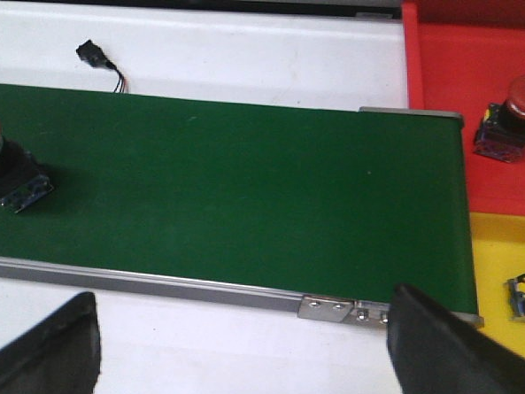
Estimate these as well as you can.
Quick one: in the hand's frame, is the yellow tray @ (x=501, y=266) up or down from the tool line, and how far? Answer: down: 0.100 m
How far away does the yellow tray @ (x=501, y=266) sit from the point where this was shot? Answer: approximately 0.350 m
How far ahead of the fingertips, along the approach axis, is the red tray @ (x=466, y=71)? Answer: approximately 0.354 m
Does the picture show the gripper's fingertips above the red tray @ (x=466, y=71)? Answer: no
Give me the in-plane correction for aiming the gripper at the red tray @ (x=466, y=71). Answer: right: 0.215 m / up: 0.040 m
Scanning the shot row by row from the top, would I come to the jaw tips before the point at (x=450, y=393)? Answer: yes
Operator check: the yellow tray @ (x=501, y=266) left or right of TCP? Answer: right
